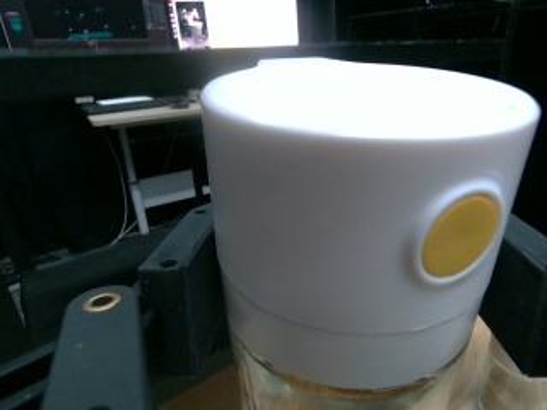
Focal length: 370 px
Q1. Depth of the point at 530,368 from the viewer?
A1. Roughly 7.0 centimeters from the viewpoint.

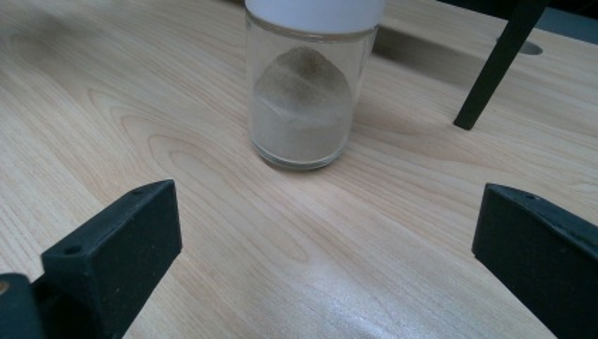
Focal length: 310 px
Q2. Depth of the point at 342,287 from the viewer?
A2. Roughly 14.0 centimeters from the viewpoint.

